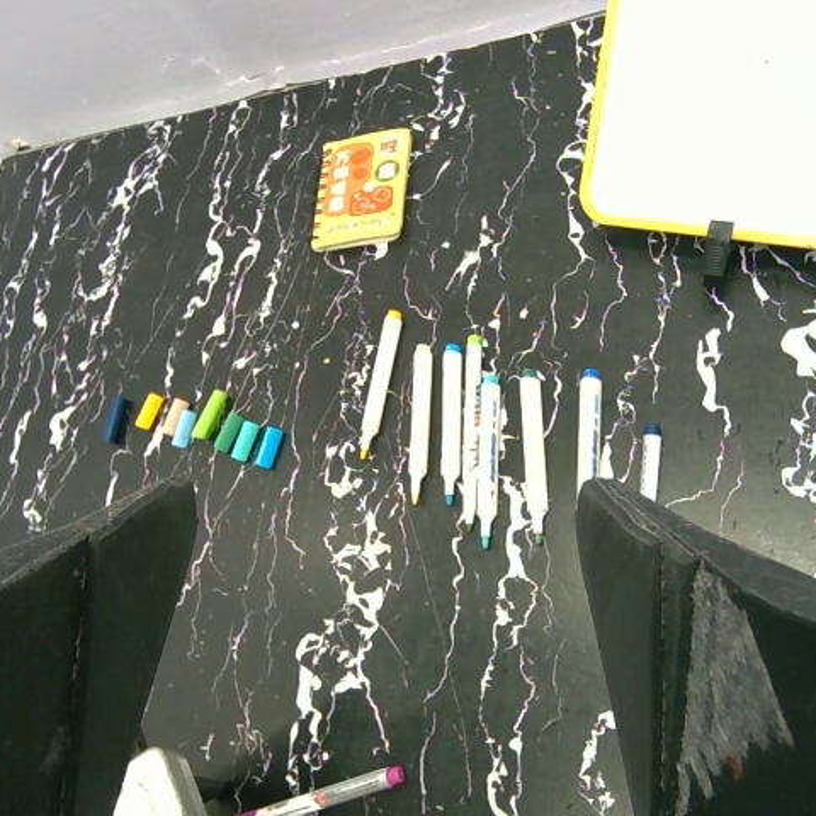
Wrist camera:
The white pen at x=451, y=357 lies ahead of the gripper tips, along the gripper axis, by twenty-four centimetres.
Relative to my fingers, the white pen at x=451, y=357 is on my right.
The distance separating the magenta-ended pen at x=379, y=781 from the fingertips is thirty-one centimetres.
